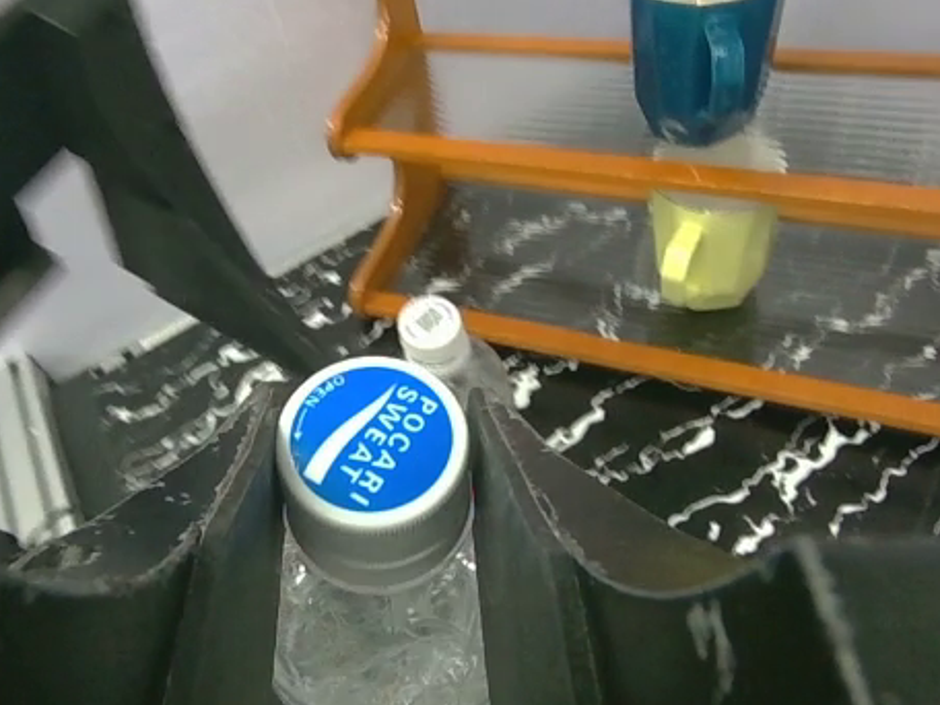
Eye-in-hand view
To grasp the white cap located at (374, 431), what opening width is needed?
0.027 m

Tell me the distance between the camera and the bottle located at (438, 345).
0.373 m

